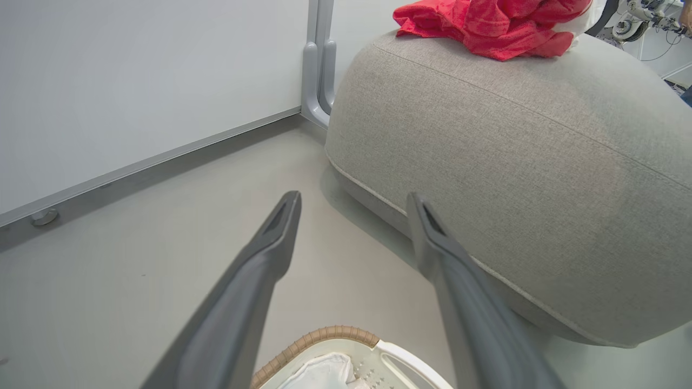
Does point column 408, row 37 appear closer to the camera than point column 627, row 105 in this picture? Answer yes or no.
=> No
How much distance separates the camera from point column 68, row 79, in millimeters? Leave out the unit.
=> 329
Compute the norm of the vector from point column 608, row 144 to point column 68, row 79. Use millimeters. Leave out the unit.
=> 663
How far away from the viewer does point column 608, row 144 sit, in millimeters? Leave out the unit.
=> 267
Point column 151, row 312 is how far from the camera, in millimeters? Leave out the unit.
=> 359
In this picture, how far from the camera is point column 241, row 282, in millimeters? Leave out the unit.
=> 67
Please tell me the depth of point column 338, row 308 as seen from the camera. Use millimeters. Leave out the unit.
=> 414
Tell me how far it is between point column 408, row 37 and point column 241, row 282. Use millimeters. Leave out the unit.
=> 417
